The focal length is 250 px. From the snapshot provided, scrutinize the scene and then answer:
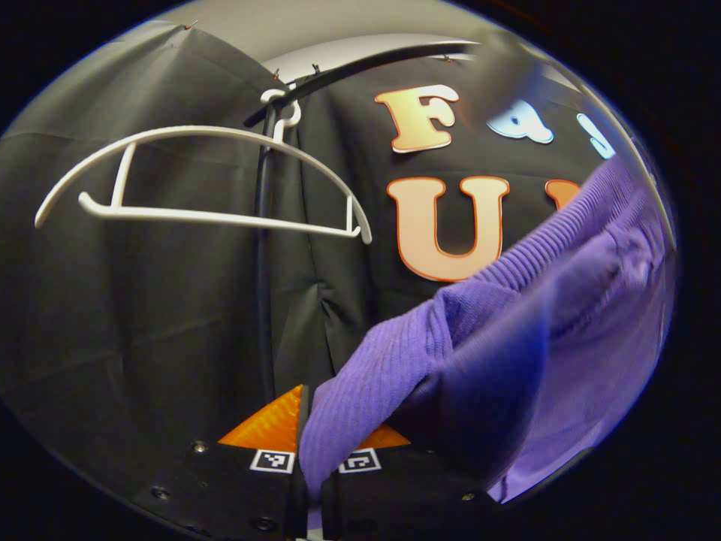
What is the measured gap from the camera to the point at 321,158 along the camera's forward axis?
0.671 metres

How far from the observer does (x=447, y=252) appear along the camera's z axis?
0.523 metres

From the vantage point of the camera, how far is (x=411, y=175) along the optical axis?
0.550 m

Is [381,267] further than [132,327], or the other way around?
[381,267]

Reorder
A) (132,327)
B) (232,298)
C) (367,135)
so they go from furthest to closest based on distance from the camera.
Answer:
(367,135), (232,298), (132,327)

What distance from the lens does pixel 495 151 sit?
0.465 m

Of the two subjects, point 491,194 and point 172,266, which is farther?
point 491,194

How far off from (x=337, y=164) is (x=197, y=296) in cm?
56.0

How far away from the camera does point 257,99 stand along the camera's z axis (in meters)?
0.506

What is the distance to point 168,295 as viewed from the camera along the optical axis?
286 mm

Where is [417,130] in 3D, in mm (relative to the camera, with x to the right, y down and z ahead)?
(175, -429, 542)

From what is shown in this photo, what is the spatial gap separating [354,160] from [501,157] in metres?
0.415

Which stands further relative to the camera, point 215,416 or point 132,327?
point 215,416

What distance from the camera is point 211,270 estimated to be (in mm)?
376

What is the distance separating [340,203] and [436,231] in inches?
10.97

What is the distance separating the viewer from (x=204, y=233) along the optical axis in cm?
36.4

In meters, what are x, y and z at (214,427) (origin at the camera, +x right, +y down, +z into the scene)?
(-0.274, 0.365, 0.316)

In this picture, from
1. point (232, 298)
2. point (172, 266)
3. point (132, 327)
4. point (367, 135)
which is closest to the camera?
point (132, 327)

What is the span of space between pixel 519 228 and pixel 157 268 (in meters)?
0.710

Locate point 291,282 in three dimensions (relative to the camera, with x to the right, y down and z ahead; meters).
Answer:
(-0.177, 0.034, 0.594)

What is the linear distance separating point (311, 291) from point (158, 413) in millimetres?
519

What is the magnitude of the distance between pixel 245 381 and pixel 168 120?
63.5cm

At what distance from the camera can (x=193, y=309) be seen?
1.086 feet
